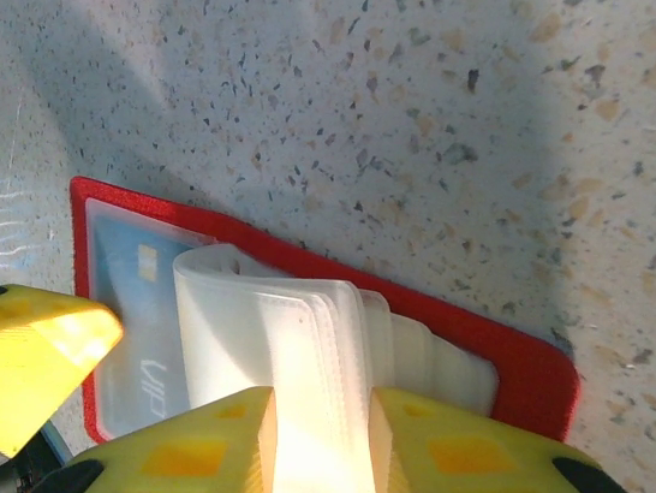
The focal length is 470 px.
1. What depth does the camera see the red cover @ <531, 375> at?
Around 3.0 inches.
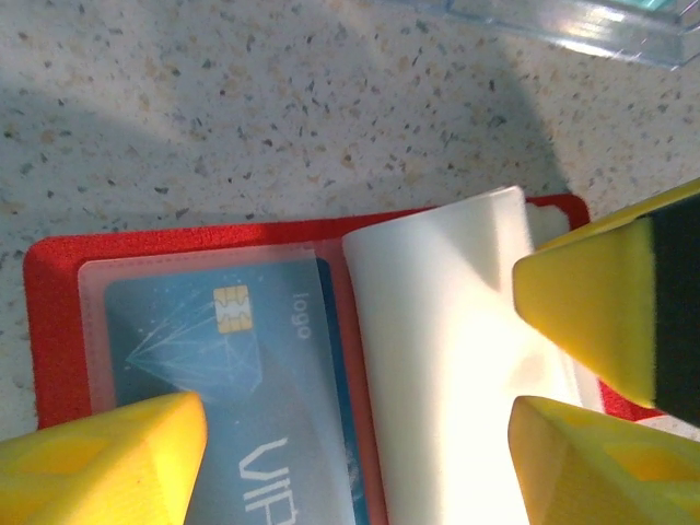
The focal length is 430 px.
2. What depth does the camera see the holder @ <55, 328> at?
Around 4.0 inches.
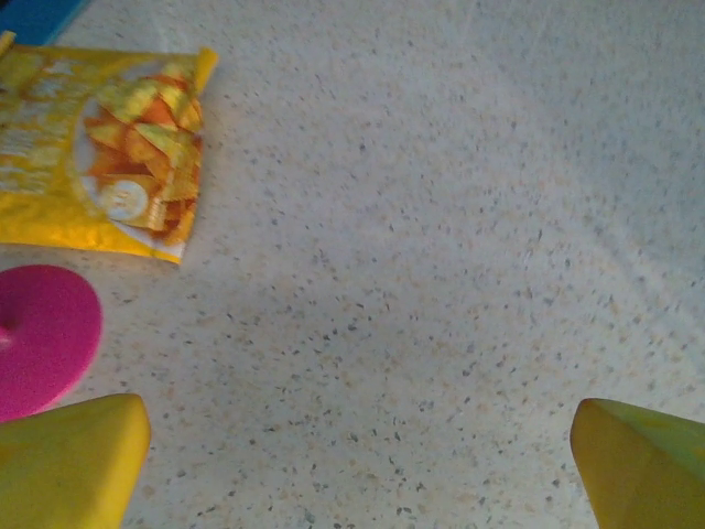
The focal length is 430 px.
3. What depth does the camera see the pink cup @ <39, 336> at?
Around 7.4 inches.
